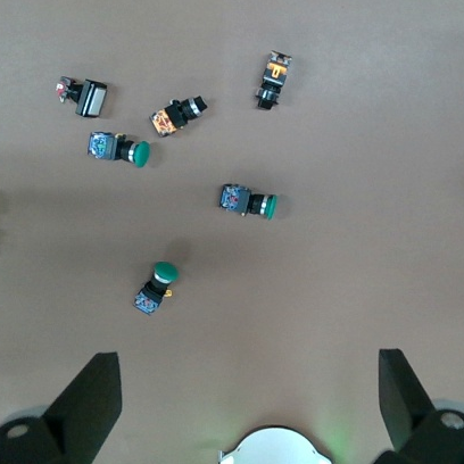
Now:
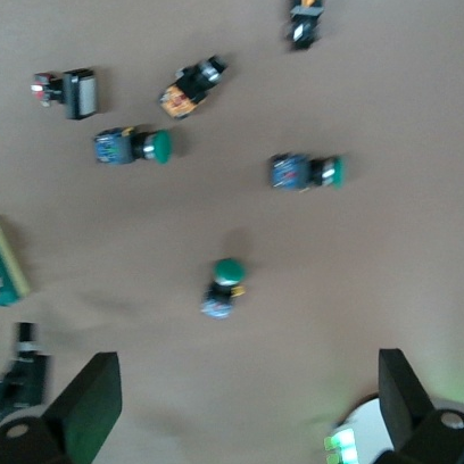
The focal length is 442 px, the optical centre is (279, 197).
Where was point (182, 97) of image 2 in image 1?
[167, 120]
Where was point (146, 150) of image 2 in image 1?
[129, 152]
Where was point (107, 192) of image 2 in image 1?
[85, 182]
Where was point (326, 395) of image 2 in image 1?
[222, 417]
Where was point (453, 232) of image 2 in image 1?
[354, 280]
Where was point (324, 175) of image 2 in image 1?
[262, 205]
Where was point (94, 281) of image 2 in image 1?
[47, 257]
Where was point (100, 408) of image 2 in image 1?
on the gripper
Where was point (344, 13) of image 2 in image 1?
[299, 91]
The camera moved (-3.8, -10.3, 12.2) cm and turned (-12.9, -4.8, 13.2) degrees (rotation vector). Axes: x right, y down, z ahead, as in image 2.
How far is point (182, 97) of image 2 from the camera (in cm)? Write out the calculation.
In image 1: (167, 120)
Lens distortion: small
Corrected for the turn = (167, 120) rotated by (12.9, 4.8, -13.2) degrees = (173, 40)
Shift in y = 40 - 97 = -57 px
Pixels from centre = 40 - 197 = -157 px
Depth = (focal length * move down - pixels from centre * move ahead) / shift = (442 * (-10.3) - (-157) * 12.2) / (-57) = (-4552.6 - (-1915.4)) / (-57) = -2637.2 / (-57) = 46.3 cm
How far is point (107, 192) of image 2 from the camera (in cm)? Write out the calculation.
In image 1: (85, 182)
Lens distortion: small
Corrected for the turn = (85, 182) rotated by (12.9, 4.8, -13.2) degrees = (114, 124)
Shift in y = 124 - 192 = -68 px
Pixels from centre = 124 - 197 = -73 px
Depth = (focal length * move down - pixels from centre * move ahead) / shift = (442 * (-10.3) - (-73) * 12.2) / (-68) = (-4552.6 - (-890.6)) / (-68) = -3662 / (-68) = 53.9 cm
